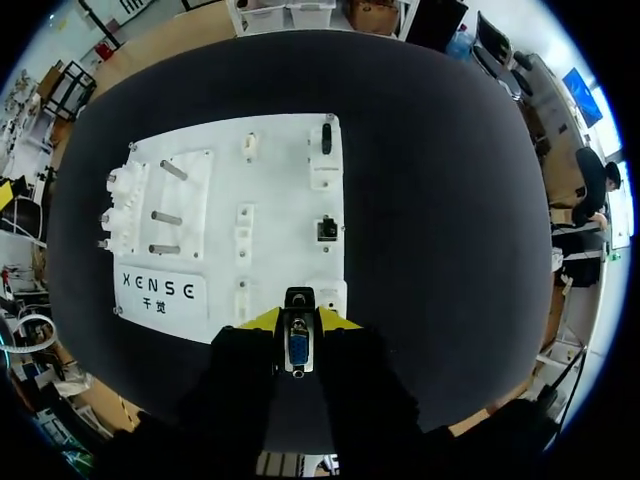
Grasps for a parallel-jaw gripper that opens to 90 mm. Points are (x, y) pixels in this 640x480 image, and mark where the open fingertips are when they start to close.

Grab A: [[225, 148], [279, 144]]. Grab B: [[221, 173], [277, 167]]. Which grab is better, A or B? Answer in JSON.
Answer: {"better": "A", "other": "misses"}

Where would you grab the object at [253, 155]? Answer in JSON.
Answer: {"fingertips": [[236, 147], [267, 144]]}

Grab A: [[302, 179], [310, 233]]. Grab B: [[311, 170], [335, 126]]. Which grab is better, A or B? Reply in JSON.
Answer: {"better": "B", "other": "slips"}

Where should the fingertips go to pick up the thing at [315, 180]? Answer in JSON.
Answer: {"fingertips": [[306, 147], [344, 151]]}

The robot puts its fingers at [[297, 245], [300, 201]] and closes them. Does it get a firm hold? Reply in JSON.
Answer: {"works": false, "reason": "misses"}

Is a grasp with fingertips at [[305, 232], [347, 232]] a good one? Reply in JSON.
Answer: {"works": true}

